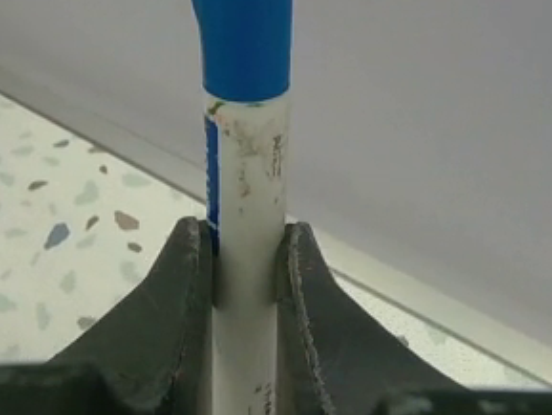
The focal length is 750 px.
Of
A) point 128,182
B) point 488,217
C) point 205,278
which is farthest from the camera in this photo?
point 128,182

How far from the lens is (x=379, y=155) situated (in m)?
0.43

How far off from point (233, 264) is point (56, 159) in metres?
0.41

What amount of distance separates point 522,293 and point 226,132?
13.67 inches

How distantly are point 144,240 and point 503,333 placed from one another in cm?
22.0

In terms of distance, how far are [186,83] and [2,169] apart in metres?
0.14

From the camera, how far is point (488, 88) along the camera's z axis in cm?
35.5

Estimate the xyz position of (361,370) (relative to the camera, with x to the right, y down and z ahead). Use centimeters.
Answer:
(0.9, 1.7, 8.0)

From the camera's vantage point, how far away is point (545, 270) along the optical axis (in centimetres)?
41.0

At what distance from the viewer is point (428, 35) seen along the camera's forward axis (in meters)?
0.35

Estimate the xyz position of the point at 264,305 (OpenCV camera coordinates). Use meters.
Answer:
(-0.002, 0.018, 0.144)

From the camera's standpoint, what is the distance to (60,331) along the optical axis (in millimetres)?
427

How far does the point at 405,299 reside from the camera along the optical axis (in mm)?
449

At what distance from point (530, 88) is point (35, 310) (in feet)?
0.97

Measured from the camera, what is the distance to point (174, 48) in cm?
47.4

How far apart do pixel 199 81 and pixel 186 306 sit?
39.6 cm

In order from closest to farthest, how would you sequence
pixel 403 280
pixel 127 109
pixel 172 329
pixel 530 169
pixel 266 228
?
pixel 172 329 < pixel 266 228 < pixel 530 169 < pixel 403 280 < pixel 127 109

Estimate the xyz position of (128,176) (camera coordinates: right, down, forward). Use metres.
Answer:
(-0.099, -0.021, 0.505)

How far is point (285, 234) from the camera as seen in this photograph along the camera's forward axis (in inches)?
5.34

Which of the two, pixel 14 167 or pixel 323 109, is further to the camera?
pixel 14 167

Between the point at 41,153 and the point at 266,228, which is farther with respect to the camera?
the point at 41,153

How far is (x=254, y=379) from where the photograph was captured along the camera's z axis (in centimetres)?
15.0

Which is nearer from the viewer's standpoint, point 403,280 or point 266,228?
point 266,228
